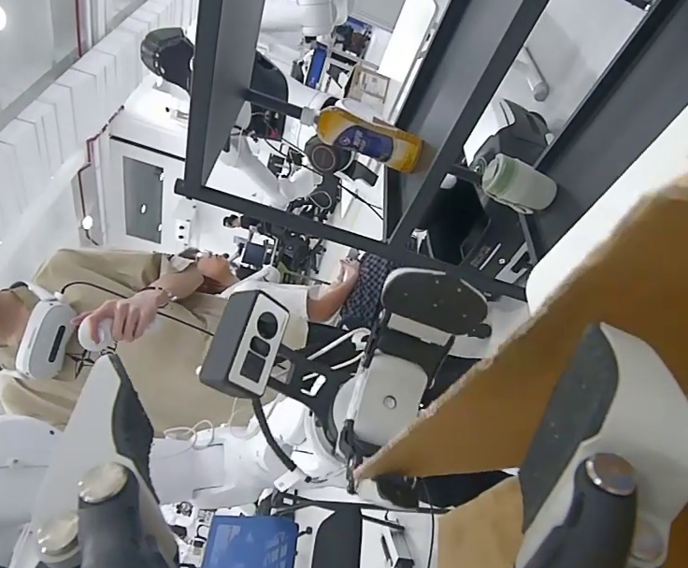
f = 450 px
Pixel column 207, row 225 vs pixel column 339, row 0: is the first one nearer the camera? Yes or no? No.
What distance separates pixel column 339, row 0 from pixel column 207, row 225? 3.63 m.
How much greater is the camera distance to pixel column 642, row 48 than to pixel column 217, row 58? 0.20 m.
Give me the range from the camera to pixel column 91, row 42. 4.71 m.
